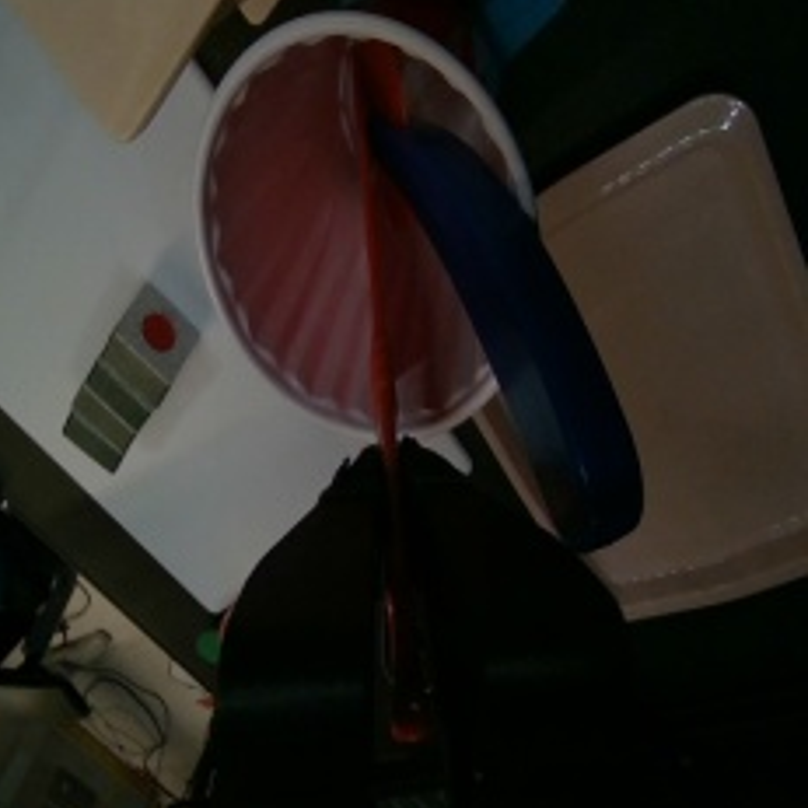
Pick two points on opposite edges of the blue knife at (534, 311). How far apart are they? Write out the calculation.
True size ≈ 2.4 cm
Edge pixels: (481, 336), (567, 296)
Size in the image = √((567 − 481)² + (336 − 296)²) = 95 px
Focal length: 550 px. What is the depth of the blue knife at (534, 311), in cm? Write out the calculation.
Depth = focal length × true size / size in the image = 550 × 2.4 / 95 = 13.9 cm
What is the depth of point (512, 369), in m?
0.132
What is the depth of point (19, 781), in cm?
201.1
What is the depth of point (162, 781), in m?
2.449
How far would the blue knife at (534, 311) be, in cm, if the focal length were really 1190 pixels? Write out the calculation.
Depth = focal length × true size / size in the image = 1190 × 2.4 / 95 = 30.1 cm
